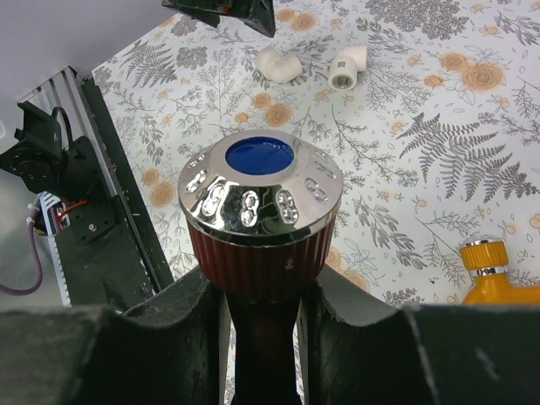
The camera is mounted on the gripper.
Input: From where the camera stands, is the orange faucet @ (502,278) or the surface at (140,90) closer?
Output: the orange faucet @ (502,278)
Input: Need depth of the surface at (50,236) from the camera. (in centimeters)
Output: 51.7 cm
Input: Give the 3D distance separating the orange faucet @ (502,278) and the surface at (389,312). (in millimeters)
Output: 308 mm
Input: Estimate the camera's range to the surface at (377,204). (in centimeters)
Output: 39.9 cm
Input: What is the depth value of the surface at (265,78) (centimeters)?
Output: 52.6 cm
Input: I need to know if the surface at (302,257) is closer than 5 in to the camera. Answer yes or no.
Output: yes
